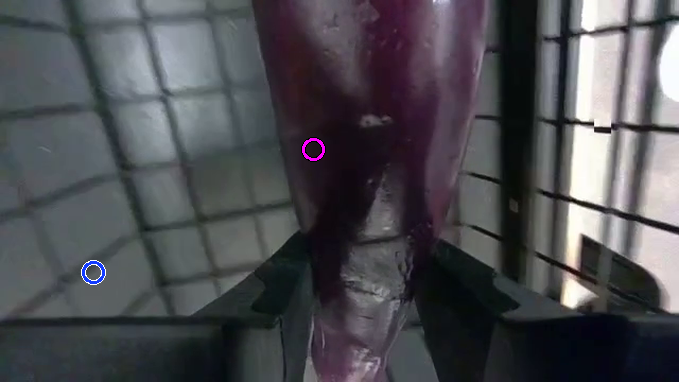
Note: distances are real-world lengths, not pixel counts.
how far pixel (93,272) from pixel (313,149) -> Roughly 14.7 cm in a straight line.
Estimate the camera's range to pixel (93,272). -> I'd estimate 15.9 cm.
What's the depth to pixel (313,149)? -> Around 7.1 cm.
